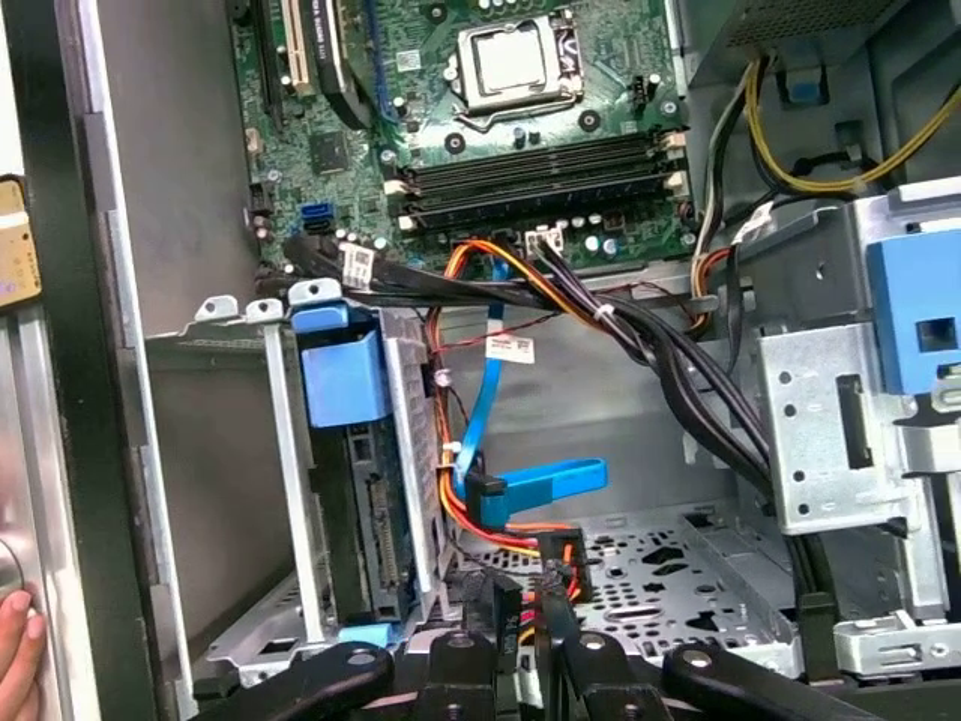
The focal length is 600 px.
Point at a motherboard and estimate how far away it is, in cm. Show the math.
Pixel: (415, 128)
Edge pixels: (247, 135), (683, 135)
Apparent size = 683 - 247 = 436 px
Real size ~ 23.9 cm
Distance from the camera = focal length * real size / apparent size = 600 * 23.9 / 436 = 32.9 cm
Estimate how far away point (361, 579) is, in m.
0.198
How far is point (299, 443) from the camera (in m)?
0.202
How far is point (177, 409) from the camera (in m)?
0.246
